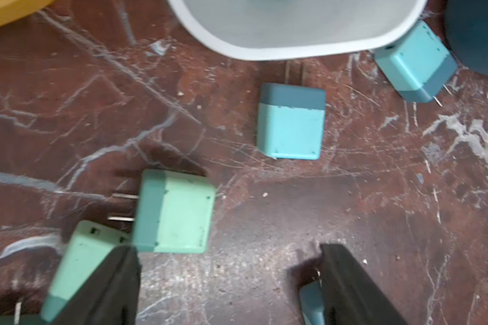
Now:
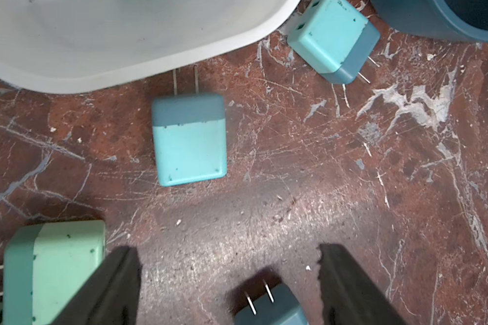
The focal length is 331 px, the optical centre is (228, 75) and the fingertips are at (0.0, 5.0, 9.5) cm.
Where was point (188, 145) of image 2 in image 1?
[294, 126]
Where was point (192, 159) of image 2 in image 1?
[295, 138]
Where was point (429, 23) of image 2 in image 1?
out of view
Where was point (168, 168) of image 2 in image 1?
[275, 141]
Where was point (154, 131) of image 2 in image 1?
[268, 109]
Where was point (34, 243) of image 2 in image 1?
[166, 181]
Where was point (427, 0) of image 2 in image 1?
out of view
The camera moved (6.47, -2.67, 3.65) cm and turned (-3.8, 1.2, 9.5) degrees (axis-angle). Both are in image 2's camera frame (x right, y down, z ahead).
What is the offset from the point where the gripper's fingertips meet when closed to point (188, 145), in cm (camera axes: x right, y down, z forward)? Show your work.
Same point in image 1: (294, 126)
Lens distortion: small
Without the rotation = (294, 126) rotated by (3.8, -1.2, -9.5) degrees = (292, 93)
Parallax in x = 292 − 188 = 104 px
Pixels from centre = 292 − 228 = 64 px
Depth = (focal length × move right − pixels from centre × move ahead) ÷ parallax = (331 × 6.47 − 64 × 3.65) ÷ 104 = (2141.57 − 233.6) ÷ 104 = 1907.97 ÷ 104 = 18.3 cm
Right of the camera ≈ -2.2 cm
Down from the camera ≈ 3.7 cm
Offset = (right, down, depth) − fingertips = (-2.2, 3.7, 18.3) − (0.0, 5.0, 9.5) = (-2.2, -1.3, 8.8) cm
Between the fingers? no
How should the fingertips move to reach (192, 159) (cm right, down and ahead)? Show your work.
Same point in image 1: (295, 138)
Lens distortion: small
Without the rotation = (295, 138) rotated by (3.8, -1.2, -9.5) degrees = (295, 104)
Parallax in x = 295 − 192 = 103 px
Pixels from centre = 295 − 228 = 67 px
Depth = (focal length × move right − pixels from centre × move ahead) ÷ parallax = (331 × 6.47 − 67 × 3.65) ÷ 103 = (2141.57 − 244.55) ÷ 103 = 1897.02 ÷ 103 = 18.4 cm
Right of the camera ≈ -2.0 cm
Down from the camera ≈ 4.4 cm
Offset = (right, down, depth) − fingertips = (-2.0, 4.4, 18.4) − (0.0, 5.0, 9.5) = (-2.0, -0.6, 8.9) cm
Between the fingers? no
